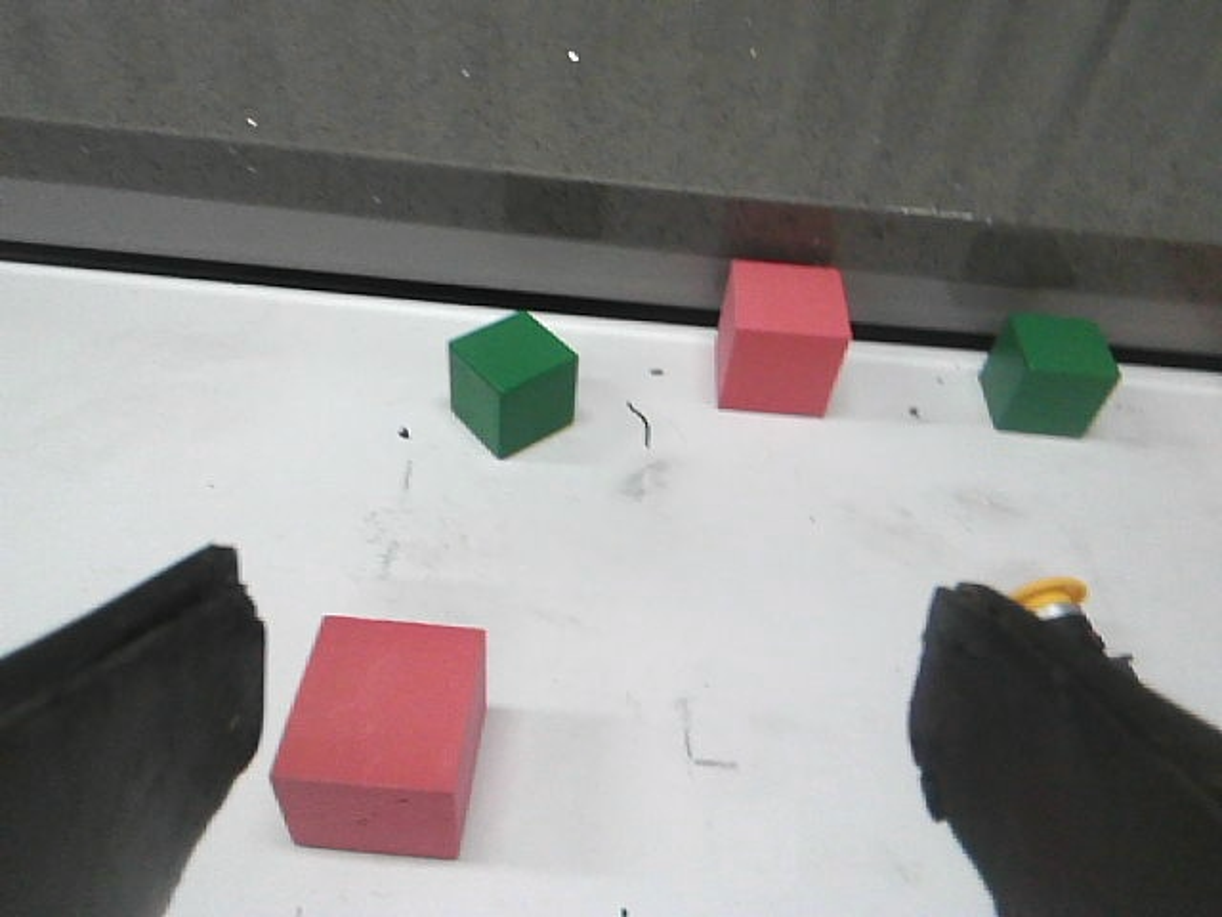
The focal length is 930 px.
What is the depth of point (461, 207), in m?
0.521
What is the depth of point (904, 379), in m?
0.547
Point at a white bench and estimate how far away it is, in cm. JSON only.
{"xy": [802, 575], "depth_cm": 44.2}
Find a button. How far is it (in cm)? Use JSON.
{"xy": [1053, 595], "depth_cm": 40.6}
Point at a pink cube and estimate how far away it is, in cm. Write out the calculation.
Pixel: (384, 730)
Opposite edges: (369, 853), (389, 621)
Apparent span = sqrt((389 - 369)^2 + (853 - 621)^2) = 233 px
Actual span: about 8.1 cm
Depth = focal length * actual span / apparent span = 930 * 8.1 / 233 = 32.3 cm
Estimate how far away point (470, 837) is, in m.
0.346
